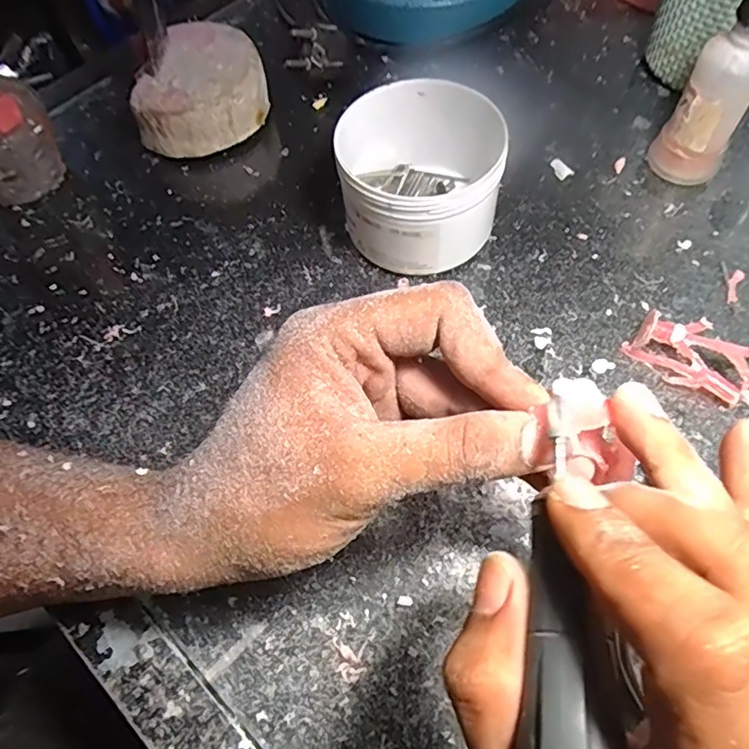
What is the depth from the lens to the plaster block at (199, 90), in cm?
37.1
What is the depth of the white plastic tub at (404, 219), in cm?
31.7
